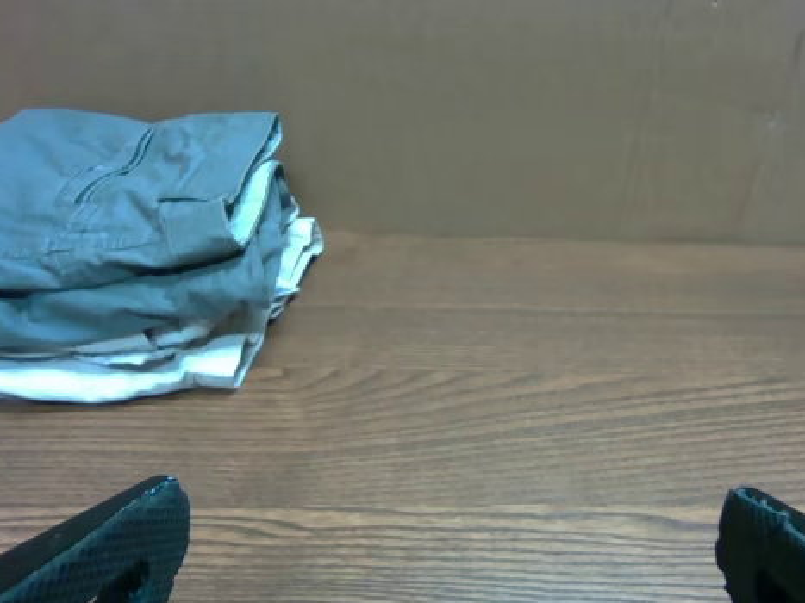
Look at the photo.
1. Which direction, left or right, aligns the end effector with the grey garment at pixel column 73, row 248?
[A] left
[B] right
A
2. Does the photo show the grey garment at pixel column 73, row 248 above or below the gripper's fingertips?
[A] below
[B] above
B
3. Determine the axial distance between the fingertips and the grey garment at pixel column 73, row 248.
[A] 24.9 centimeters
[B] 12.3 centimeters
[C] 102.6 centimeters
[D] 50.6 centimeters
A
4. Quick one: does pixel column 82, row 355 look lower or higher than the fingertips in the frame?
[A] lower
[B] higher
B
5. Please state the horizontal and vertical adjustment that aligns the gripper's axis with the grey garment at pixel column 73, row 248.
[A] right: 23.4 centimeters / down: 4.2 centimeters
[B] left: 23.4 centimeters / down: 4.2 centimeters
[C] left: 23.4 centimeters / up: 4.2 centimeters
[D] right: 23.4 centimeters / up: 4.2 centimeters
B
